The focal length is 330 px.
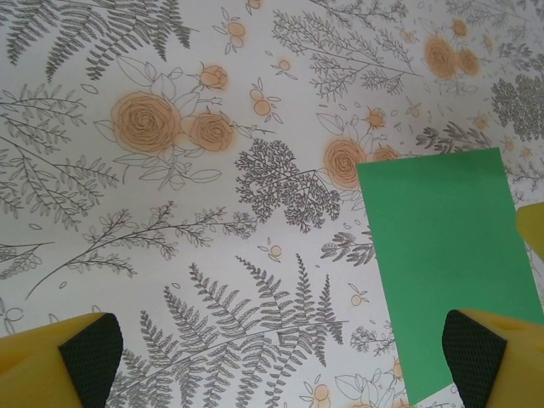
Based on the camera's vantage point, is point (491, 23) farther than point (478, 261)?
Yes

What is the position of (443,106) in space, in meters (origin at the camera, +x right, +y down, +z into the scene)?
(0.164, -0.095, 0.319)

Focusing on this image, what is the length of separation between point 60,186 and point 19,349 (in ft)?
0.44

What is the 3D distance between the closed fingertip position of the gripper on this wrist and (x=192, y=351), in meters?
0.12

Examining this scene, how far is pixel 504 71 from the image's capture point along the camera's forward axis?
37.2cm

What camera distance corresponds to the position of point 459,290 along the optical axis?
28.7 centimetres

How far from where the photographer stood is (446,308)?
0.28 meters

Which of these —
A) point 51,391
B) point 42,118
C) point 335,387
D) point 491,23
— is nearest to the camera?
point 51,391

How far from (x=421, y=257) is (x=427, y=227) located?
1.11 inches

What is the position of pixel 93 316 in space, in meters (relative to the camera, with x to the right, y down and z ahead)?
(-0.047, 0.029, 0.085)

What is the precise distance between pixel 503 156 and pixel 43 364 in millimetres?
409

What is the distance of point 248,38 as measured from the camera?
244mm

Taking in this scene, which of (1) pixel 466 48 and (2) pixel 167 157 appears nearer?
(2) pixel 167 157

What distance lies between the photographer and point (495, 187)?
0.33 meters

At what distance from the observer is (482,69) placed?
355 millimetres

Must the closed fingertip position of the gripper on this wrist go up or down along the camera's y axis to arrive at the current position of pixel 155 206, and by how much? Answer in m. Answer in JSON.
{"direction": "up", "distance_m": 0.033}

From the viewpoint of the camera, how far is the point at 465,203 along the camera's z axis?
0.31 meters

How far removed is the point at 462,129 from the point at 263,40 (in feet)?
0.70

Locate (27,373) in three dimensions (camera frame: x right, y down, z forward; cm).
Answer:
(-4.7, 3.2, 6.2)

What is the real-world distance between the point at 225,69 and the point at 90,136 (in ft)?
0.33

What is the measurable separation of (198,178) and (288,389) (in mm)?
148

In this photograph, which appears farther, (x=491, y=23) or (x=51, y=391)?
(x=491, y=23)

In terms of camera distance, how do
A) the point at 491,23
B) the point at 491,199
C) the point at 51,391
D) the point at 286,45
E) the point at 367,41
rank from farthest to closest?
1. the point at 491,23
2. the point at 491,199
3. the point at 367,41
4. the point at 286,45
5. the point at 51,391

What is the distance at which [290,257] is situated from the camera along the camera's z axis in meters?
0.23

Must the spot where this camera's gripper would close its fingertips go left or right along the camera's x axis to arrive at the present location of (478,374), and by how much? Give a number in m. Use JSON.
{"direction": "right", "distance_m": 0.047}

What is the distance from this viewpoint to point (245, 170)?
8.89 inches

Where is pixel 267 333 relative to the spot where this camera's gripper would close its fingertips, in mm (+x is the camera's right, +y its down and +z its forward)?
(-7, 49, 120)
